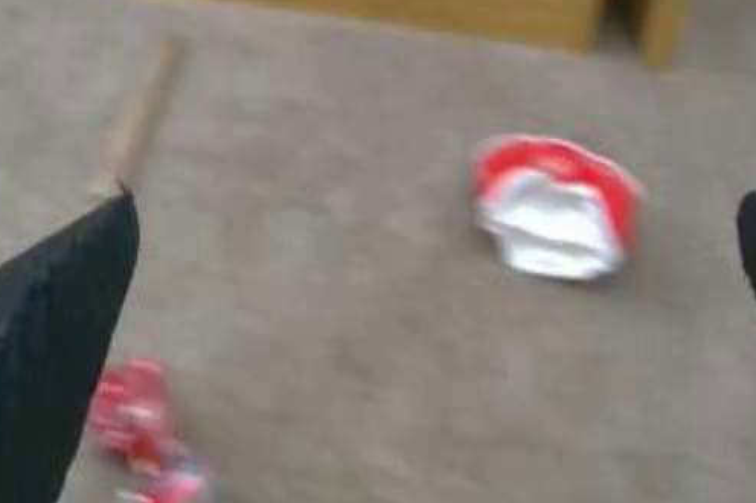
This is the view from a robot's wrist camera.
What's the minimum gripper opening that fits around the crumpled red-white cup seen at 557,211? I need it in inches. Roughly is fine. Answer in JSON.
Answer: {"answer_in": 6}
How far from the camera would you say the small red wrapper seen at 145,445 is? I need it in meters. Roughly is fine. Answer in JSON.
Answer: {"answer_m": 0.48}
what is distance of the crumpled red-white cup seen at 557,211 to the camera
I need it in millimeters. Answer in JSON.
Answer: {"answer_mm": 633}
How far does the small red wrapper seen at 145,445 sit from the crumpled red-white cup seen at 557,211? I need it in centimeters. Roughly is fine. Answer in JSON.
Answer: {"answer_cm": 36}
